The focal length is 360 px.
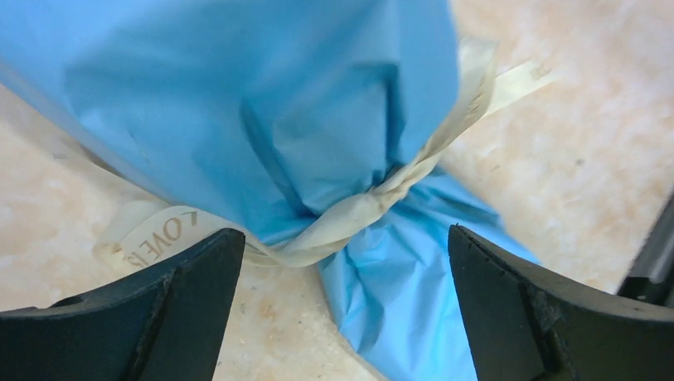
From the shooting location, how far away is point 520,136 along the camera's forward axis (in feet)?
0.895

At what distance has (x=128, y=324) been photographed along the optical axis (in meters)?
0.074

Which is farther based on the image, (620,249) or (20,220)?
(620,249)

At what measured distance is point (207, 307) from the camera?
11.3cm

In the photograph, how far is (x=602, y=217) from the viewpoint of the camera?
0.280 m

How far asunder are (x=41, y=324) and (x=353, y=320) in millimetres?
183

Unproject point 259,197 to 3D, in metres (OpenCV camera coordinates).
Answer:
(-0.041, 0.004, 0.192)

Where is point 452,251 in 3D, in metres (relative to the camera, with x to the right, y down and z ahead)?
(0.046, 0.024, 0.143)

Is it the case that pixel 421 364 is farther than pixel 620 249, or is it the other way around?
pixel 620 249

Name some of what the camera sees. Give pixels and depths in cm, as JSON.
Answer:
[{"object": "cream ribbon", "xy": [360, 209], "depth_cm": 18.9}]

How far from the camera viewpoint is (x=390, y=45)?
15.1 cm

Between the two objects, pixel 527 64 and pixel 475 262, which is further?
pixel 527 64

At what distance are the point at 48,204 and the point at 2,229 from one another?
0.082 feet

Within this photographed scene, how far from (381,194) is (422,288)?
6.6 cm

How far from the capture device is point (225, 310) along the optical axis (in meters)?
0.130

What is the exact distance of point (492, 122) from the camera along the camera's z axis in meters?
0.269

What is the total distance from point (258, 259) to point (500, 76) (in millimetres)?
226

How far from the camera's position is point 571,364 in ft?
0.215
